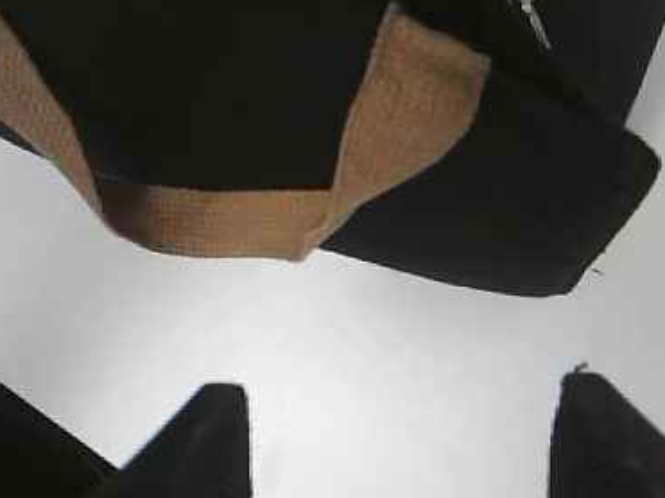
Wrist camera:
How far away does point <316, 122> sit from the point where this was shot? approx. 0.199 m
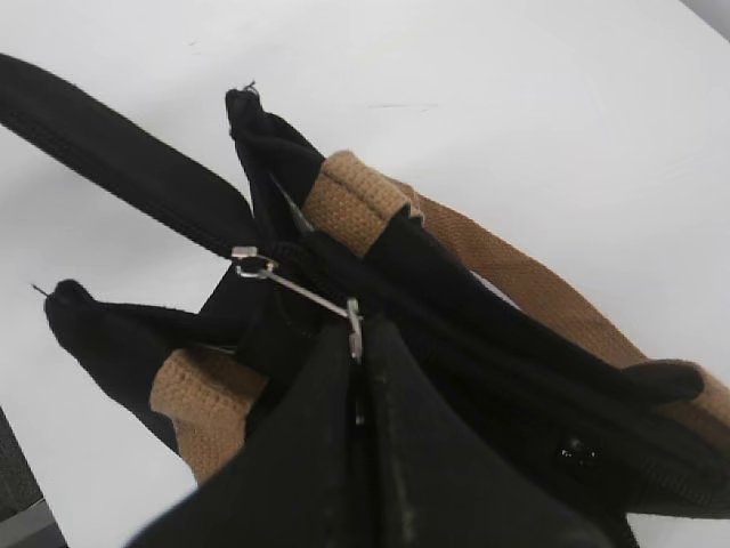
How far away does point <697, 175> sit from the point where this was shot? approx. 0.390 m
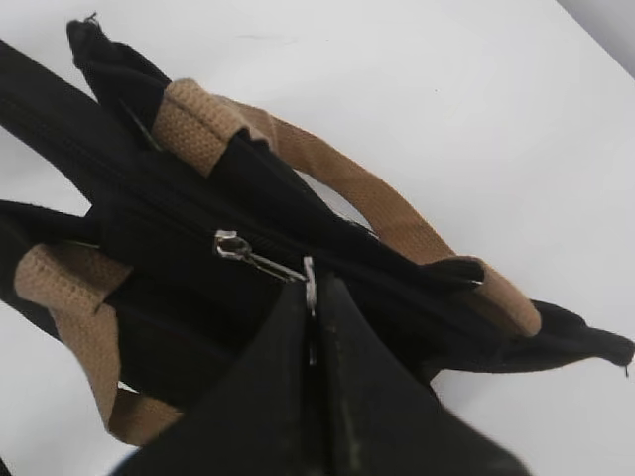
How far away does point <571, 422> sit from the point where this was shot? approx. 0.348 m
